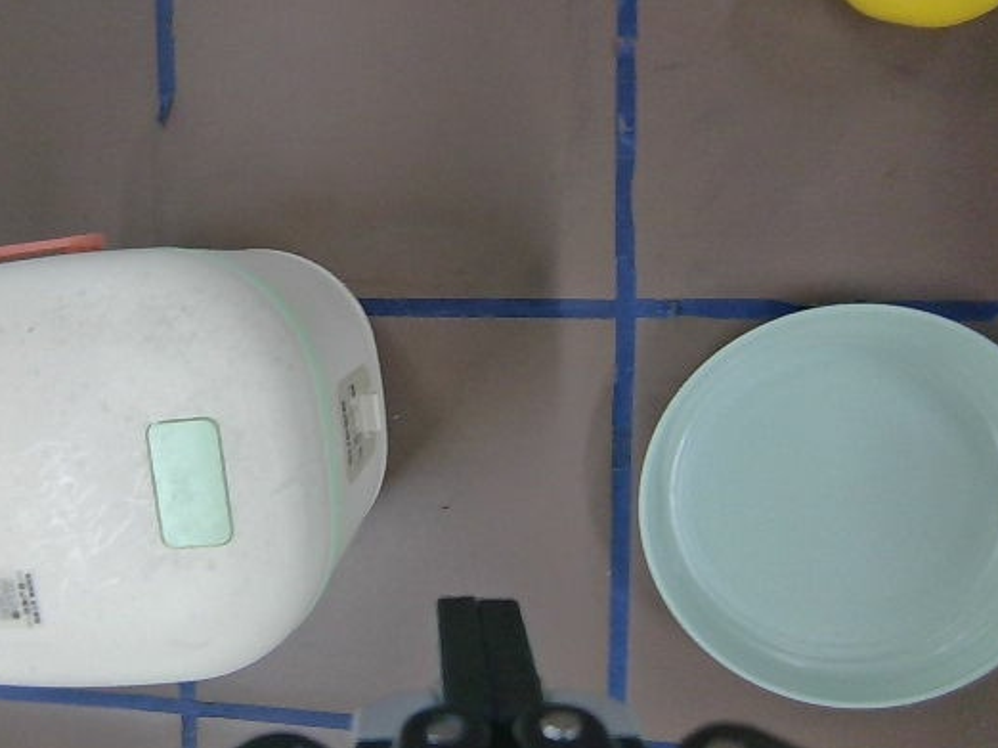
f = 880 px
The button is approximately 1.0 in in width.
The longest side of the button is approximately 1.8 in.
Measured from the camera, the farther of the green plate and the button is the green plate.
